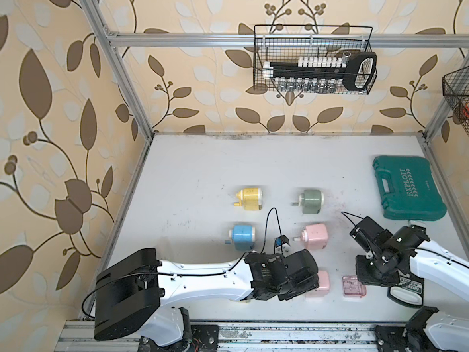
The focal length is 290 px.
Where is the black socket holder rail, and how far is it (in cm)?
(357, 69), 84.6 cm
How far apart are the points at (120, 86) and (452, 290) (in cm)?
113.2
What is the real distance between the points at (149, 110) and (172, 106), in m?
0.101
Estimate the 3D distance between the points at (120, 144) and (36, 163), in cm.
38.9
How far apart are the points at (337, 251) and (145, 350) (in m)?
0.585
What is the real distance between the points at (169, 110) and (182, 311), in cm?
77.7
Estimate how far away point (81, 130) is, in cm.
84.1
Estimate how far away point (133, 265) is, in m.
0.456
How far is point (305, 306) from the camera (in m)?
0.821
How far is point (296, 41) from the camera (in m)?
0.918
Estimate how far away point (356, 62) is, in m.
0.827
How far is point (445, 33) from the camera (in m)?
0.930
